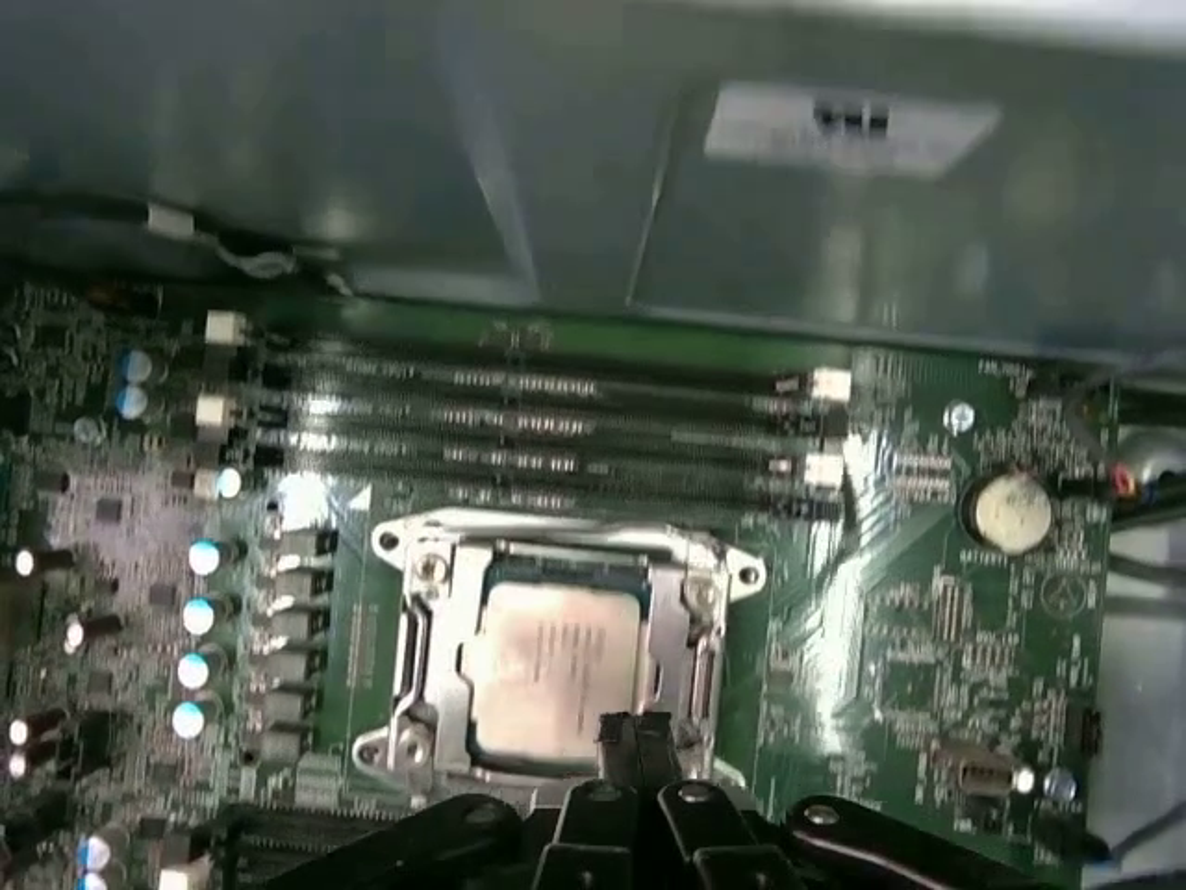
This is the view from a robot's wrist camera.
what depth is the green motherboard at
around 20 cm

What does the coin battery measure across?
around 2 cm

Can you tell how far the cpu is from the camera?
around 19 cm

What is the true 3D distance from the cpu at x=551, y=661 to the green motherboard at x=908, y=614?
around 10 cm

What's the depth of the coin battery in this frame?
around 19 cm

